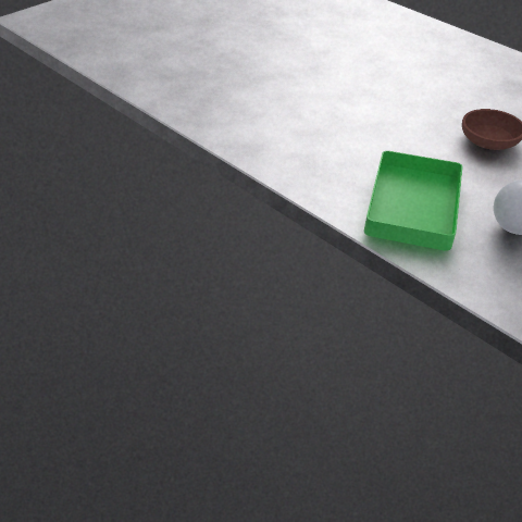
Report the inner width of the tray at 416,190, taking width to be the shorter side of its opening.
10.2 cm.
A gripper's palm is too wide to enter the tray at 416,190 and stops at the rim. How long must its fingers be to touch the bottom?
2.2 cm.
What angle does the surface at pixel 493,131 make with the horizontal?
1°.
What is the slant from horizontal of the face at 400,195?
0°.
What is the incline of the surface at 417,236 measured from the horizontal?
90°.
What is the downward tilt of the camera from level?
41°.
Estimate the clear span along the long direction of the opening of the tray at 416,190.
15.6 cm.
